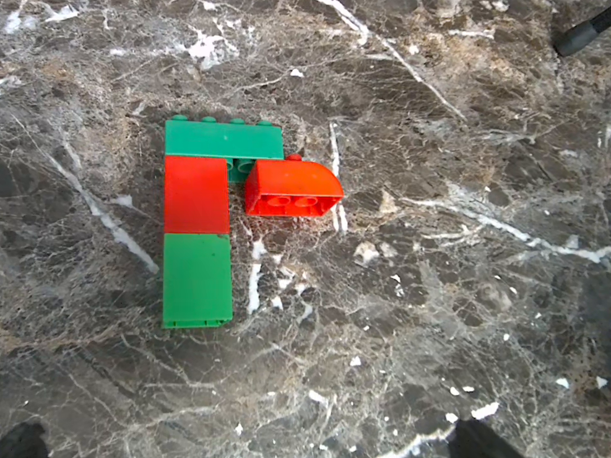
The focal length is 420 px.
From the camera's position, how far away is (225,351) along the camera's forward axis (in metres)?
0.214

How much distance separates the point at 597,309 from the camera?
1.009 ft

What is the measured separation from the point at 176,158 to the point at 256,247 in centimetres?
6.7

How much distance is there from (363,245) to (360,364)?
6.4 centimetres

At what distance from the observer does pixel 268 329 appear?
0.741ft

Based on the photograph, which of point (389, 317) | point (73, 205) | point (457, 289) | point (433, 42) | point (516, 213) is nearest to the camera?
point (73, 205)

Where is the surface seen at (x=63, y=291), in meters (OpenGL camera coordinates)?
(-0.121, -0.029, -0.194)

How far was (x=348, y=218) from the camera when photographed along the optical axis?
10.37 inches

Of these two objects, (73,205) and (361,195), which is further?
(361,195)

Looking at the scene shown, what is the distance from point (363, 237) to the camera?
0.263 metres

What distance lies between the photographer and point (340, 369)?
23.4 centimetres

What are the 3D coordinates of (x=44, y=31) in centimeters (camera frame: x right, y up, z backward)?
(-16.0, 11.3, -22.7)

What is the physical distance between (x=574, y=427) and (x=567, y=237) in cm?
11.4

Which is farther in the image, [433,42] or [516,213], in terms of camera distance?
[433,42]

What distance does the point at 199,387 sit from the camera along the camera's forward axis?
20.5 cm

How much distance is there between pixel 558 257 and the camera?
0.310 metres

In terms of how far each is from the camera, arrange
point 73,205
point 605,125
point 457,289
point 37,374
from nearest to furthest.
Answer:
1. point 37,374
2. point 73,205
3. point 457,289
4. point 605,125

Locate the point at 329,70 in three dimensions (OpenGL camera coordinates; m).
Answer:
(0.014, 0.105, -0.293)

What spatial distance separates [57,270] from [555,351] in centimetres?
29.3

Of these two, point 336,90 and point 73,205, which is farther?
point 336,90

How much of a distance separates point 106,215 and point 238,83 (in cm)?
11.6

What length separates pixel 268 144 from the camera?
0.730 feet

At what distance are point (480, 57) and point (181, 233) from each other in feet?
0.921
